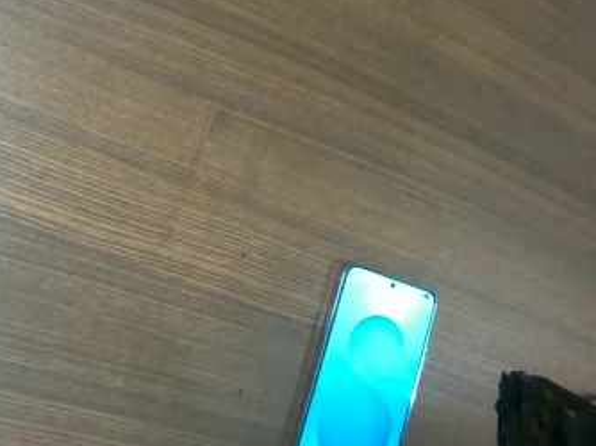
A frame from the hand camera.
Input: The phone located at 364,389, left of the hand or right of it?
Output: right
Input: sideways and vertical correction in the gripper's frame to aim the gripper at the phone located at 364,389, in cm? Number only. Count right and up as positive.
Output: (7.8, -19.2)
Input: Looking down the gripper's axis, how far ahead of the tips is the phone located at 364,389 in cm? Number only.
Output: 19.9
